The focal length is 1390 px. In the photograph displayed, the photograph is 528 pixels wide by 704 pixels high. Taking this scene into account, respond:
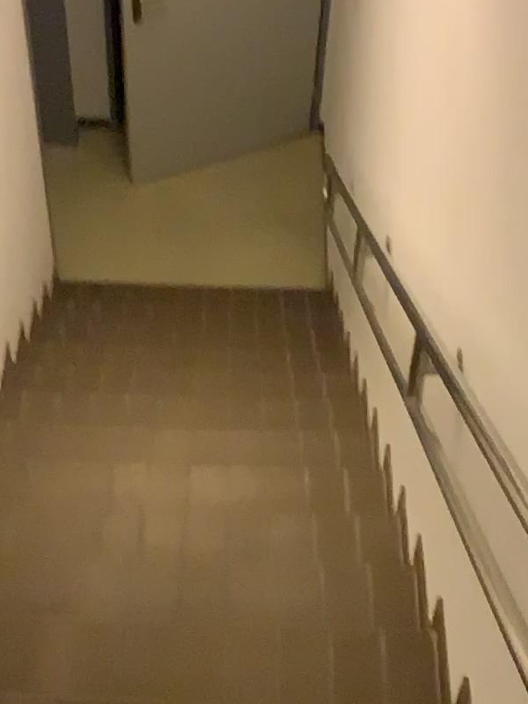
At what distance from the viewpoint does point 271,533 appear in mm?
3350

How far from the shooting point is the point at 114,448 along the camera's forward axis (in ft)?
12.7

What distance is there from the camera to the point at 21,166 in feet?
15.6

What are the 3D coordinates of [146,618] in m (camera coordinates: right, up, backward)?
(-0.25, -0.56, -2.89)

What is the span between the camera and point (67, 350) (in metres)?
4.80

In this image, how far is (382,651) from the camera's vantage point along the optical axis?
2.80 meters

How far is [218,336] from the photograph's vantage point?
5.00 meters

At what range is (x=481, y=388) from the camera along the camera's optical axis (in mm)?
2501

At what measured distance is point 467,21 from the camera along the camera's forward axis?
9.26 ft

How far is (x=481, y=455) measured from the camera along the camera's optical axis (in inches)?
94.0
